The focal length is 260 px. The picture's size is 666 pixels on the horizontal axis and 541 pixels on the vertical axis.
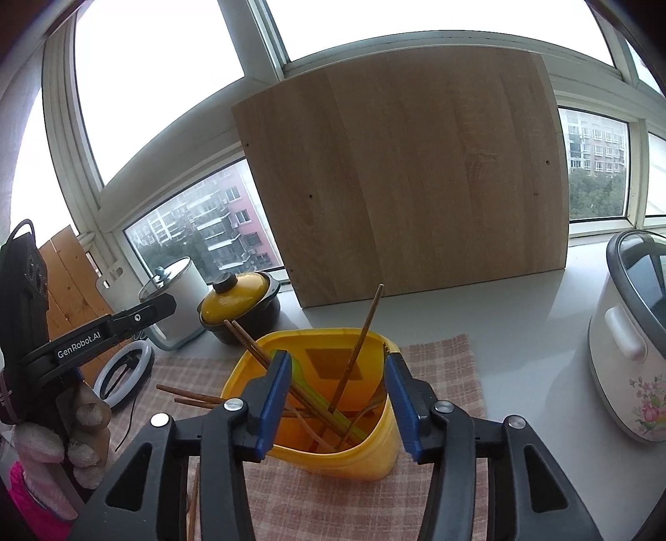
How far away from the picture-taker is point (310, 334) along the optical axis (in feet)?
0.763

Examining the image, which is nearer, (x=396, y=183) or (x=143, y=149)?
(x=396, y=183)

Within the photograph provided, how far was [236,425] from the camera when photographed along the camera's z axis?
69mm

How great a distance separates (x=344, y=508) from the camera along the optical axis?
19.5 centimetres

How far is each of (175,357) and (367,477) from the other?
1.649ft

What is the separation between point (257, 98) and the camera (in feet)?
1.044

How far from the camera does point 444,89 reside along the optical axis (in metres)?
0.266

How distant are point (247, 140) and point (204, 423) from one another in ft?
1.409

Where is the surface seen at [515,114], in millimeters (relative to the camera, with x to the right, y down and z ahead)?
(280, -272, 253)

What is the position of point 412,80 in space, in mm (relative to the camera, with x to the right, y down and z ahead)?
(112, -305, 269)

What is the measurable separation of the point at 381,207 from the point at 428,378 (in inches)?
10.31

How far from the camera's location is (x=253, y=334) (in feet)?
1.481

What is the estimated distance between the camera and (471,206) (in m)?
0.350

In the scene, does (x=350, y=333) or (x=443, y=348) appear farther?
(x=443, y=348)

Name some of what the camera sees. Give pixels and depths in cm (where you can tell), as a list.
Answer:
- yellow plastic container [366,453]: 13.1 cm
- green utensil [300,374]: 24.5 cm
- ring light [121,374]
- rice cooker [632,349]

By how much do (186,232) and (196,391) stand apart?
0.442 meters

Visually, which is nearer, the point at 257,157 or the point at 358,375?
the point at 358,375

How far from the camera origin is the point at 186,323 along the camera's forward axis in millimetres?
513
